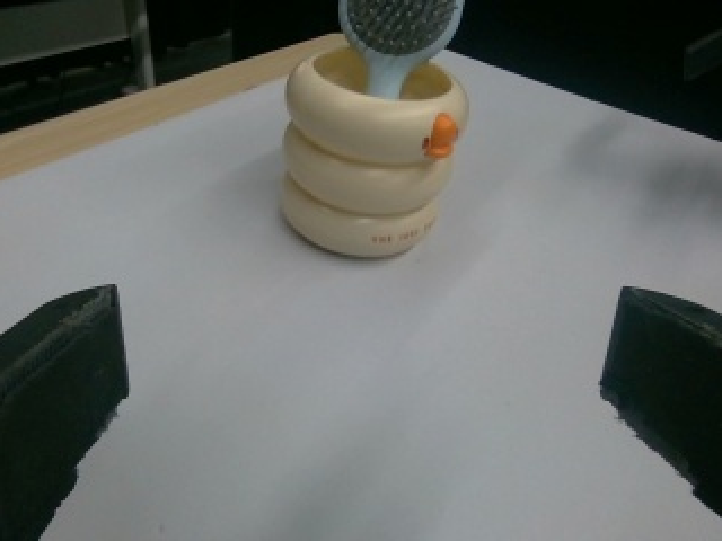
<question>How far away does the hairbrush sit from the point where this was shot in inches?</question>
<answer>I'd say 11 in.</answer>
